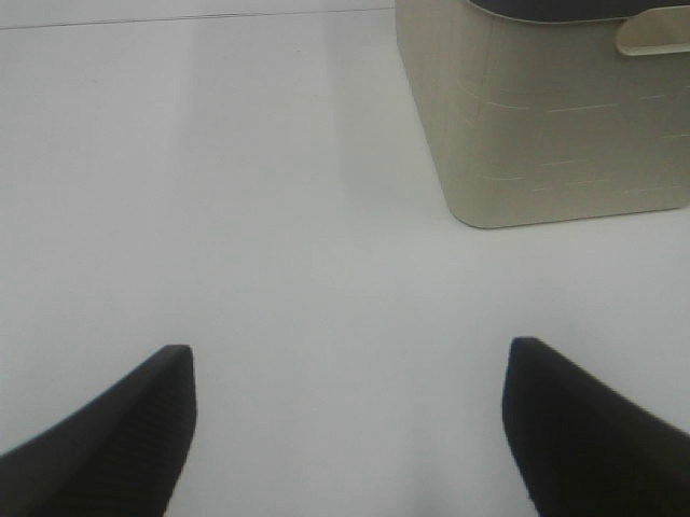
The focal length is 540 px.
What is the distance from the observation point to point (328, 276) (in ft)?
1.353

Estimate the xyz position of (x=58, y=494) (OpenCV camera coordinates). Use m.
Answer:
(-0.035, 0.031, 0.067)

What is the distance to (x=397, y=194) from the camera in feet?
1.534

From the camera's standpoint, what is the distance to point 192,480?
0.320m

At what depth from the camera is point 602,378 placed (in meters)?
0.354

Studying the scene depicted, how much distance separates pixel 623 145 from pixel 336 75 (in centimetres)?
31.3

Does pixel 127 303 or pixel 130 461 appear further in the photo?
pixel 127 303

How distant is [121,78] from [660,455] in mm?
628

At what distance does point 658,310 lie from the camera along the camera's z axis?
384 millimetres

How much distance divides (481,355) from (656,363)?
0.113 m

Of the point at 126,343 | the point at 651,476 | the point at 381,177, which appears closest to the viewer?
the point at 651,476

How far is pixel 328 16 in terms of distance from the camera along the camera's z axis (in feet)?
2.168

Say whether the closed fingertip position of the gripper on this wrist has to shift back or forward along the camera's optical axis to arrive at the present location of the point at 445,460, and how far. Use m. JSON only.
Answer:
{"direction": "forward", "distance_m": 0.202}

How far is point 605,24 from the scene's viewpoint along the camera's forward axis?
11.42 inches

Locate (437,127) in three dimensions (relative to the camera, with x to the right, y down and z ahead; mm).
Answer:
(76, -93, 448)

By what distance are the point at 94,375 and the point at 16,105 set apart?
1.169 feet

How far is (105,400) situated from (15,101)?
1.967 ft

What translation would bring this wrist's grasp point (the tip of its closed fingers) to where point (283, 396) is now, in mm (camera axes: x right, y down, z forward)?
(-41, 71, 231)

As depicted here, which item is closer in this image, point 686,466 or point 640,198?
point 686,466

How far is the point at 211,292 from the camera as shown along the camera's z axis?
0.406m

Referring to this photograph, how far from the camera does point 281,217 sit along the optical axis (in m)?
0.455

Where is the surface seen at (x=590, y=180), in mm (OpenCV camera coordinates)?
(179, -44, 398)

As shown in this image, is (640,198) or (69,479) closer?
(69,479)

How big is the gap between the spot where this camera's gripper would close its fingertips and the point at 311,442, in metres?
0.232

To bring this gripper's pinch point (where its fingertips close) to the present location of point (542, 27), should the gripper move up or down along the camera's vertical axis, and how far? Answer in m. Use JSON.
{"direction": "up", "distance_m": 0.145}

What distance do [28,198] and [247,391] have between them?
28.3cm

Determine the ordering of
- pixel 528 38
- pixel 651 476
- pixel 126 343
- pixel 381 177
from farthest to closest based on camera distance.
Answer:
pixel 381 177, pixel 126 343, pixel 528 38, pixel 651 476
